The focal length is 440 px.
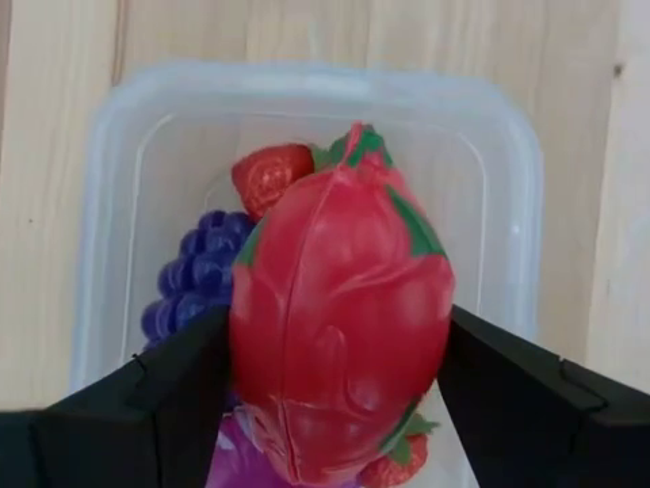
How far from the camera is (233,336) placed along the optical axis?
88 mm

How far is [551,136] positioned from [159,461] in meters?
0.17

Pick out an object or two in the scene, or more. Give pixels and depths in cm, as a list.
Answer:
- large red oval fruit [340,359]: 7.9 cm
- small red strawberry [271,176]: 13.4 cm
- open tub [145,115]: 16.4 cm

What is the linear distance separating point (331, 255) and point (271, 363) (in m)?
0.02

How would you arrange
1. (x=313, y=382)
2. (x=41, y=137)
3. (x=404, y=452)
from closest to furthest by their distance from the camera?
(x=313, y=382), (x=404, y=452), (x=41, y=137)

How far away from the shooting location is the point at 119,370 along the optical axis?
0.07 meters

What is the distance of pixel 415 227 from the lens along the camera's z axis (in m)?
0.09

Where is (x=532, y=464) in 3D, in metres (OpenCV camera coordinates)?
(0.032, 0.034, 0.070)

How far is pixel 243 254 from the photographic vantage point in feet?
0.29

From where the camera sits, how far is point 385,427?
0.08 metres

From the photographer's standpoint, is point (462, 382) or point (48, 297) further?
point (48, 297)

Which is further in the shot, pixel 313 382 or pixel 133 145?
pixel 133 145

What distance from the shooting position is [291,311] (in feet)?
0.26

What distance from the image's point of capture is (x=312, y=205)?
8.2 centimetres

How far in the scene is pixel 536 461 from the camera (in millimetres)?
69

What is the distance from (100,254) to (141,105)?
60 millimetres

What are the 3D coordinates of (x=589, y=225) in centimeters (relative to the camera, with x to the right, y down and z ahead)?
(10.0, -0.7, 17.6)

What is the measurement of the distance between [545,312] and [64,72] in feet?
0.68
